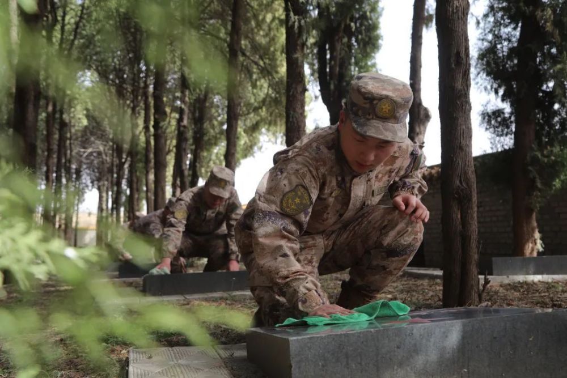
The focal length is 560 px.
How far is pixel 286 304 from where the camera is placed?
2789mm

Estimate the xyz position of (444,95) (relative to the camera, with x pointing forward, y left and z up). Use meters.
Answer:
(4.48, -1.29, 0.75)

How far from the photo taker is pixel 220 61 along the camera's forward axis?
2.84ft

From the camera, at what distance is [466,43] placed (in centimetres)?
451

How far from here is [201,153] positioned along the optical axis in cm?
1697

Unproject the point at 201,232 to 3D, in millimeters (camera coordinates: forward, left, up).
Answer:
(7738, 1140, -596)

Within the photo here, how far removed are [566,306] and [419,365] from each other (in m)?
3.07

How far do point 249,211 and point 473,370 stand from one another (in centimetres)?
156

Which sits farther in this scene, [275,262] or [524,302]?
[524,302]

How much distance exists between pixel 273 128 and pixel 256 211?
1235 centimetres

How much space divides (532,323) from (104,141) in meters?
25.2

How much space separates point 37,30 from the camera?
847 millimetres

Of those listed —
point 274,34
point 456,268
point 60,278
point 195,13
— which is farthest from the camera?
point 274,34

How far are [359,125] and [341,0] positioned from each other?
8762mm

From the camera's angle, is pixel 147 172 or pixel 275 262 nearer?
pixel 275 262

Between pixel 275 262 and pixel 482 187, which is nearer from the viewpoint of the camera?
pixel 275 262

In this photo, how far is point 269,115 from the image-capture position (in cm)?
1402

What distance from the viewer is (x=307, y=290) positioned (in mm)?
2586

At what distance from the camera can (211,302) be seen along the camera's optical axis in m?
5.83

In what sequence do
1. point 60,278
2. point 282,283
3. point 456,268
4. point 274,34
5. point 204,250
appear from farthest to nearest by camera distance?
point 274,34, point 204,250, point 456,268, point 282,283, point 60,278

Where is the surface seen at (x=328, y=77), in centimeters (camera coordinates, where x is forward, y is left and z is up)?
(1306, -104, 261)

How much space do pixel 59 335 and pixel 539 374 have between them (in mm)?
2215

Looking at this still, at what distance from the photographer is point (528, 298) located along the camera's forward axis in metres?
5.50
